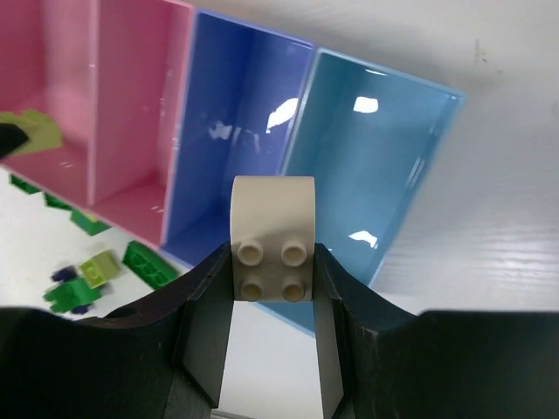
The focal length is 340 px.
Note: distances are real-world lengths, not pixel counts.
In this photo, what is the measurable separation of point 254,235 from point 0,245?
53.4 centimetres

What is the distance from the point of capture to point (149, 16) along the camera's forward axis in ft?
0.83

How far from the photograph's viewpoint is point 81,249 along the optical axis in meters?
0.41

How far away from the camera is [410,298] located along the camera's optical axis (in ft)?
0.89

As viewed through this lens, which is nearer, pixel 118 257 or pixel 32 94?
pixel 32 94

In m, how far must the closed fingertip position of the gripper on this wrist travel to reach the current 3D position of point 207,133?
0.13

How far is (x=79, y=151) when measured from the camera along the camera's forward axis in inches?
13.07

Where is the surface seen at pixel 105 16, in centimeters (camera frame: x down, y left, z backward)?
(-12.5, 11.9, -22.1)

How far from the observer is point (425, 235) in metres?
0.25

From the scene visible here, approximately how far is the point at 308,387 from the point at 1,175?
0.45 metres

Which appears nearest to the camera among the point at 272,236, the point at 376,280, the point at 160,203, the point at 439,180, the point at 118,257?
the point at 272,236

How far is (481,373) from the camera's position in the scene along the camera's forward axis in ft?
0.10

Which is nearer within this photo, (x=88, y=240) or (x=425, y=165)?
(x=425, y=165)

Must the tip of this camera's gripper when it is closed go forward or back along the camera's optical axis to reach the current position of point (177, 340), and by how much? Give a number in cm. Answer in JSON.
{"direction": "back", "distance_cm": 8.0}

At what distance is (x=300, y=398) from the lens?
1.155 feet

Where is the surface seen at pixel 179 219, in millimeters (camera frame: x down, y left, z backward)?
(9, 82, -259)

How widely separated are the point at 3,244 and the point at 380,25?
0.56 m

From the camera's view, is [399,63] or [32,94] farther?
[32,94]

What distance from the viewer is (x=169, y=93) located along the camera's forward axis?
290mm

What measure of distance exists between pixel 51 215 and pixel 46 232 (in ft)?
0.11

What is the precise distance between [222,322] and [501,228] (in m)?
0.20

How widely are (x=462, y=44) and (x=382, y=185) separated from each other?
101mm

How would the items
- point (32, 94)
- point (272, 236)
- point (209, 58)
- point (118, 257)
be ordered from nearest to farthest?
point (272, 236), point (209, 58), point (32, 94), point (118, 257)

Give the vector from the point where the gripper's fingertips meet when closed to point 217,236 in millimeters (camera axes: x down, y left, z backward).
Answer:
(5, 51, -134)

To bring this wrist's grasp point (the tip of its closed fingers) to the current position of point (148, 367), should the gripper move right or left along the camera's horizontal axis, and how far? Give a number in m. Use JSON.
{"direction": "left", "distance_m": 0.017}

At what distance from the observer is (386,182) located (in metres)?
0.25

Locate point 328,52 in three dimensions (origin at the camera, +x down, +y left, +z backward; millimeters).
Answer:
(-77, -21, -171)
